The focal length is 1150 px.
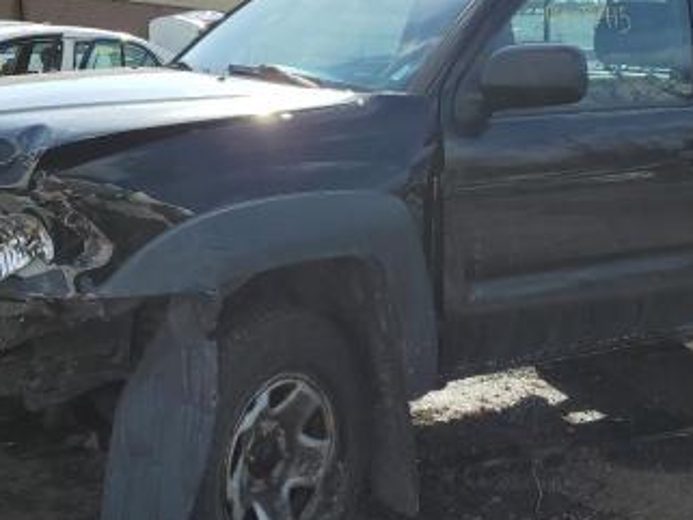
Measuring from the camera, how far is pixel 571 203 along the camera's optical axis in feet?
13.1

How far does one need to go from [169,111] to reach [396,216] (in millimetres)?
739

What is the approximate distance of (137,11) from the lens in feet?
126

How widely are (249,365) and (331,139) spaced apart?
701mm

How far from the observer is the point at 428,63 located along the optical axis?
12.2 ft

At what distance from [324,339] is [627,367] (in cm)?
313

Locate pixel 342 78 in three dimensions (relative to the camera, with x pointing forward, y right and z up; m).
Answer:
(3.89, -0.01, 0.61)

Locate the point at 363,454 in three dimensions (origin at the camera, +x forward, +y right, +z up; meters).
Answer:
(3.65, 0.06, -0.62)

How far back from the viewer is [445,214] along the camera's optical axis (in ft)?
12.0

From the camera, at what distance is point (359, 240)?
3342mm

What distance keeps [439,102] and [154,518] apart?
1565mm

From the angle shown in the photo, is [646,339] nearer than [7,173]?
No

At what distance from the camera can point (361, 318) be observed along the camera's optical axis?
351cm

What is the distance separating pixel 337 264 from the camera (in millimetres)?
3443

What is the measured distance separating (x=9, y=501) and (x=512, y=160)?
2184 mm

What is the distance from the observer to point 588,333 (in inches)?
167

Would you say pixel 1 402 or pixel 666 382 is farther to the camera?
pixel 666 382

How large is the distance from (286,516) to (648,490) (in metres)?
1.76

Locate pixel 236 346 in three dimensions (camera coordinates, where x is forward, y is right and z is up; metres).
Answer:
(3.21, -0.31, -0.24)

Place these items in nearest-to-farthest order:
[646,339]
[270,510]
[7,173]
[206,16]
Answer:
[7,173], [270,510], [646,339], [206,16]

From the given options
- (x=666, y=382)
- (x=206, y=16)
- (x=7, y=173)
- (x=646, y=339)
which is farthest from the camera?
(x=206, y=16)

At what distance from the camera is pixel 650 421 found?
5.34 metres

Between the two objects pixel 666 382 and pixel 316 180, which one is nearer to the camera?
pixel 316 180
